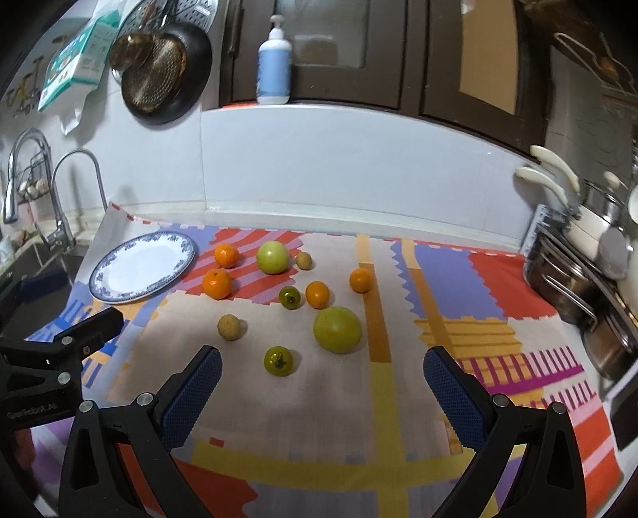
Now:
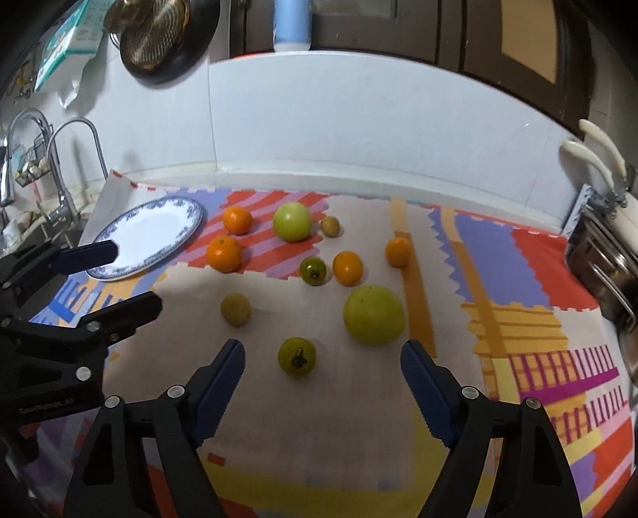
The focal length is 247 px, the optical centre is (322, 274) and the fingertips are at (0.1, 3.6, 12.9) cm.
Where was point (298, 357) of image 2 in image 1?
[279, 360]
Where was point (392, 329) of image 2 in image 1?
[351, 340]
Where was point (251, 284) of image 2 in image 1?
[240, 308]
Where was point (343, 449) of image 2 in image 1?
[316, 431]
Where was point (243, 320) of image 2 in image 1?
[235, 336]
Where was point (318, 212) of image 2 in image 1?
[294, 249]
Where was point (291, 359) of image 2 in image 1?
[273, 362]
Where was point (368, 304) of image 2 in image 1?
[331, 320]
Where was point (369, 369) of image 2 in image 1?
[336, 371]
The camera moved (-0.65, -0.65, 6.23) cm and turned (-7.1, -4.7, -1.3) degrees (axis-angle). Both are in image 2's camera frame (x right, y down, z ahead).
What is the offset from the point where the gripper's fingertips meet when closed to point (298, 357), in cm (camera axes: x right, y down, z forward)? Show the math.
Match in image 1: (279, 360)
Lens distortion: too large to triangulate
Estimated depth ≈ 16.6 cm
Right of the camera ≈ -1.7 cm
Down from the camera ≈ 5.8 cm
From the fingertips = (right, down, depth) - fingertips = (-1.7, 5.8, 16.6) - (0.1, 3.6, 12.9) = (-1.8, 2.2, 3.7) cm
Would the fingertips close on that exact spot? no
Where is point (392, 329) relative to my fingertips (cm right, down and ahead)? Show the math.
Match in image 1: (351, 340)
Lens distortion: too large to triangulate
Estimated depth ≈ 17.7 cm
Right of the camera ≈ 5.2 cm
Down from the camera ≈ 4.1 cm
From the fingertips = (right, down, depth) - fingertips = (5.2, 4.1, 17.7) - (0.1, 3.6, 12.9) = (5.1, 0.5, 4.8) cm
Would the fingertips close on that exact spot? no
